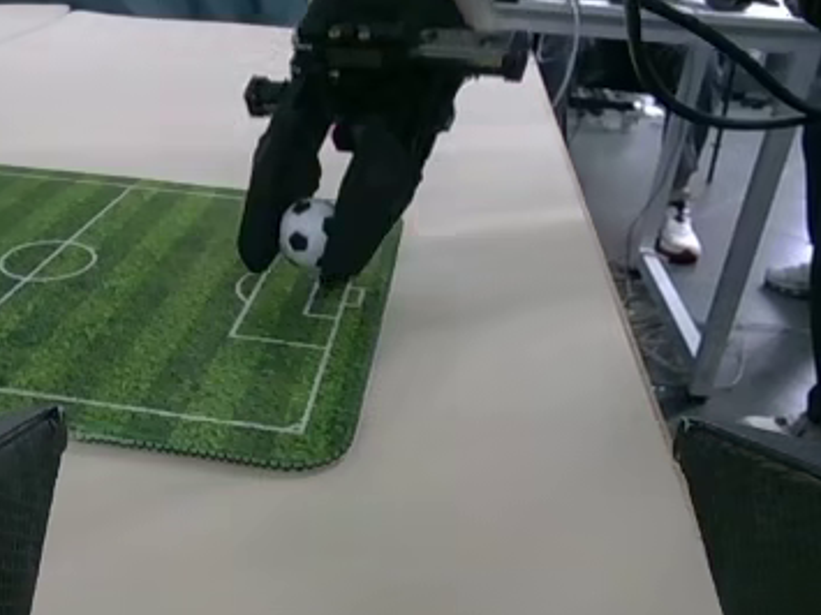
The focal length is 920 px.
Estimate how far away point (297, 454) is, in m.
0.219
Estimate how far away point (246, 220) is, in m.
0.303
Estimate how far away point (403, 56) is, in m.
0.282
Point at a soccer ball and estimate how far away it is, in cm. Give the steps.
Pixel: (311, 220)
Edge pixels: (294, 262), (315, 199)
Apparent size = √((315 − 294)² + (262 − 199)²) = 66 px
Actual size ≈ 2.2 cm
Depth = focal length × actual size ÷ apparent size = 920 × 2.2 ÷ 66 = 30.7 cm
